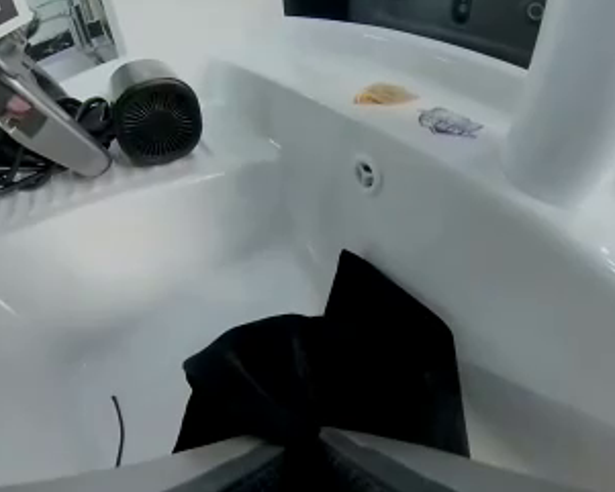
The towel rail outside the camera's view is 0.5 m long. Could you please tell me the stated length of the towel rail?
0.5 m
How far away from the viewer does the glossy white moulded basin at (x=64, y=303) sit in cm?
20.8
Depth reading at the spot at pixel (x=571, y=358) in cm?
10.8
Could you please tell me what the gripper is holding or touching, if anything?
The gripper appears to be holding a piece of black fabric.
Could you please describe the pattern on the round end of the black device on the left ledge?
Fine slots radiating from the centre
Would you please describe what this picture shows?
A gripper's jaws are at a piece of black fabric inside a glossy white sink, with a dark hairdryer-like device and cables on the ledge to the left and two small items on the rim at the back.
